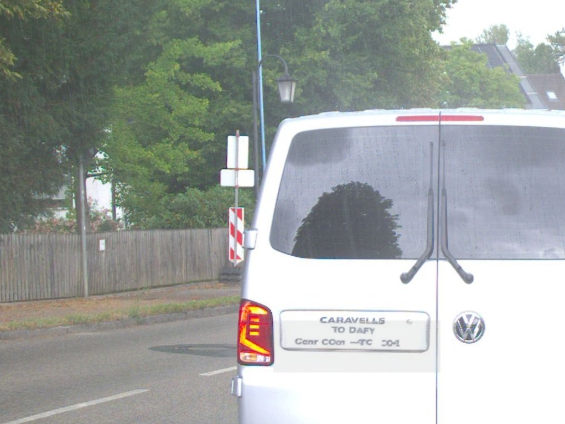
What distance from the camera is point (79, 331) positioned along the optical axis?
22872 mm

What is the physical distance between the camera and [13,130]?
26999mm

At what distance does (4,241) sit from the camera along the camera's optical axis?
89.3ft

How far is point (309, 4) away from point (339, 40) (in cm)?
506

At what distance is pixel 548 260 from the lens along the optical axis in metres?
7.92

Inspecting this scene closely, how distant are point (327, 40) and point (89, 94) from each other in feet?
54.7

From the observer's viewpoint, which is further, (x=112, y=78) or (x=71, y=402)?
(x=112, y=78)

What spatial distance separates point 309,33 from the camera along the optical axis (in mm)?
46821

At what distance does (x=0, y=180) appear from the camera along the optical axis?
27.1m

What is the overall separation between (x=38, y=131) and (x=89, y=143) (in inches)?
54.2

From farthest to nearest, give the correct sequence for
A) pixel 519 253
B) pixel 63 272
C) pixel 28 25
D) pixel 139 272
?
pixel 139 272 > pixel 63 272 > pixel 28 25 > pixel 519 253

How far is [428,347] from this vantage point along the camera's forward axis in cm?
796

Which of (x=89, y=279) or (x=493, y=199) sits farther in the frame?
(x=89, y=279)

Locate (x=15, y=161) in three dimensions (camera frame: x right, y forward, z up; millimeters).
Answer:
(-3802, 27167, 711)

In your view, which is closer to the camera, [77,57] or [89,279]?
[77,57]

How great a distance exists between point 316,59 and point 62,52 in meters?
17.3

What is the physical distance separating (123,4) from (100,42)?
211cm

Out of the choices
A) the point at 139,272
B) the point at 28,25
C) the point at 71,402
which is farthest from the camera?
the point at 139,272

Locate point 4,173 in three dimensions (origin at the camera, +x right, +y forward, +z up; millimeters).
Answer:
(-3949, 27019, 545)

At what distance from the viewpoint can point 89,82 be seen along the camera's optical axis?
28.4 m

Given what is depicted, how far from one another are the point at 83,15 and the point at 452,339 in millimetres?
18721

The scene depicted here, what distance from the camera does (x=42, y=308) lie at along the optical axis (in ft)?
87.3

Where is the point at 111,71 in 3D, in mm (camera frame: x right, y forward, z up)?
(-2478, 27562, 2014)
